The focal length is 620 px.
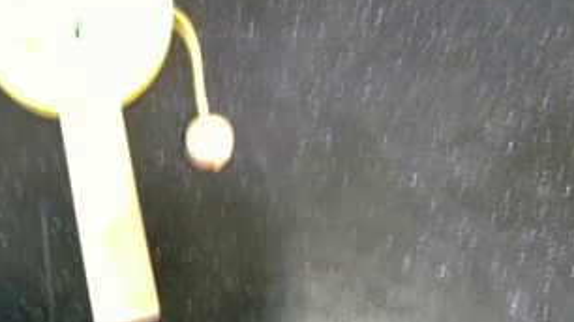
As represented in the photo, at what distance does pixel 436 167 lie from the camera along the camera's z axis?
0.588 feet

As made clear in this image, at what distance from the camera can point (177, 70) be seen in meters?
0.163

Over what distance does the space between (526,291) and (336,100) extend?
0.241 feet

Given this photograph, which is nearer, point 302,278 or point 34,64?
point 34,64

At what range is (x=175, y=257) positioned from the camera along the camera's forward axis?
15.9cm

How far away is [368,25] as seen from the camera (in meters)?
0.179

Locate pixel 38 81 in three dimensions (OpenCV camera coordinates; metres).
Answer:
(-0.061, -0.019, 0.142)

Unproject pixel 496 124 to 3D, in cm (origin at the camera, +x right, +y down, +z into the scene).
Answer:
(5.7, -1.1, 18.6)

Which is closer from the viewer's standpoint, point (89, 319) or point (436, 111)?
point (89, 319)

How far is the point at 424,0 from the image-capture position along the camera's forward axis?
0.184m

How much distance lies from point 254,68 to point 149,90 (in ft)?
0.097

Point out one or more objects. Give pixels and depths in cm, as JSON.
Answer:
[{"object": "pale wooden handle", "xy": [83, 105], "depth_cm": 14.4}, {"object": "black table mat", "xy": [477, 79], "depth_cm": 18.6}]

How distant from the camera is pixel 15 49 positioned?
0.141m

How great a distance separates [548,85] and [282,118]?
0.079 meters

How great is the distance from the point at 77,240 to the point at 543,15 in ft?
0.485

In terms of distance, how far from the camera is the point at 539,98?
0.625 ft

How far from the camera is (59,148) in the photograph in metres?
0.154
